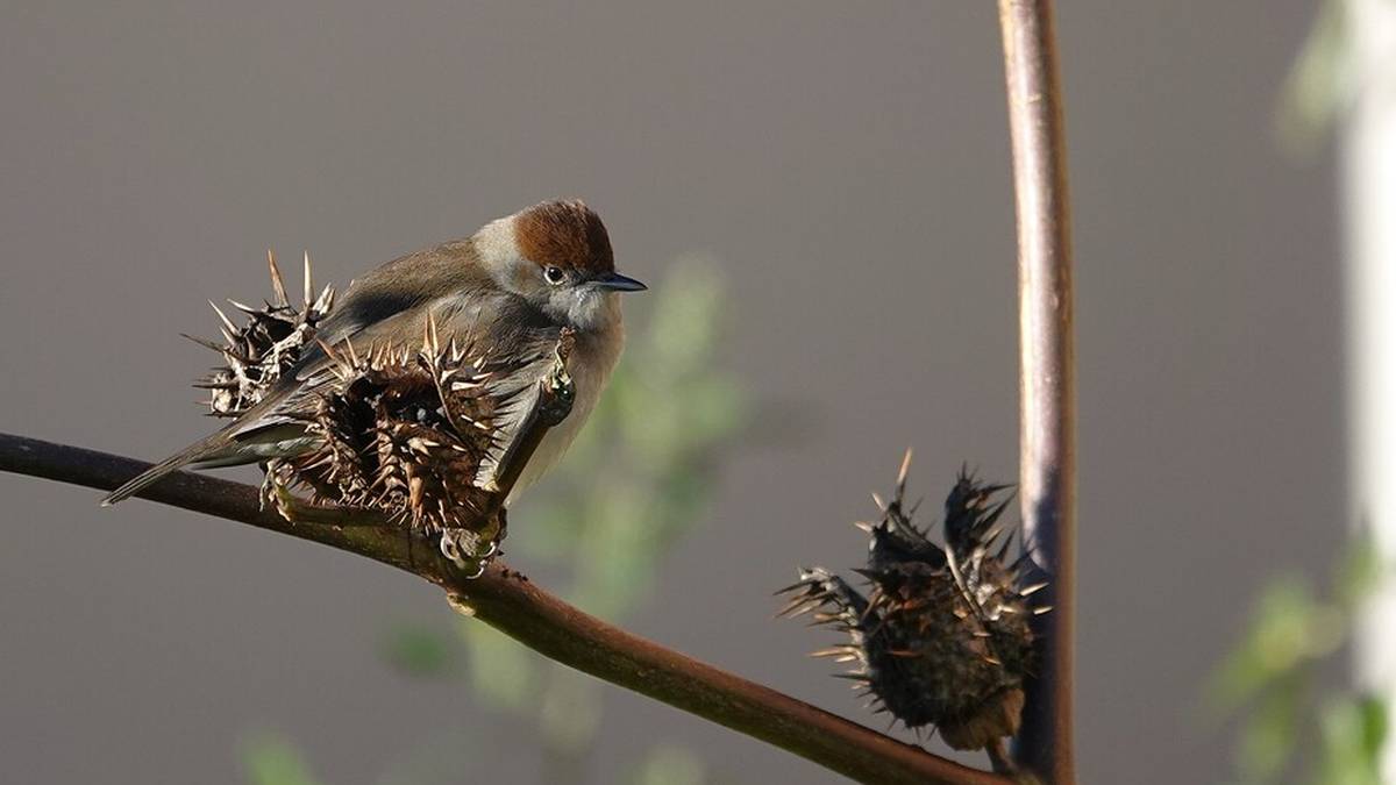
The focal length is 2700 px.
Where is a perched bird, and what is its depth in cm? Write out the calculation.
Location: (458, 302)
Opposite edges: (102, 502), (613, 259)
Size in pixels = √((613 − 102)² + (502 − 259)²) = 566 px
Actual size ≈ 11.6 cm
Depth = focal length × actual size ÷ size in pixels = 2700 × 11.6 ÷ 566 = 55.3 cm
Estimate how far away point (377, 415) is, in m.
0.316
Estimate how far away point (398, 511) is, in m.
0.310
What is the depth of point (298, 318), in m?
0.364
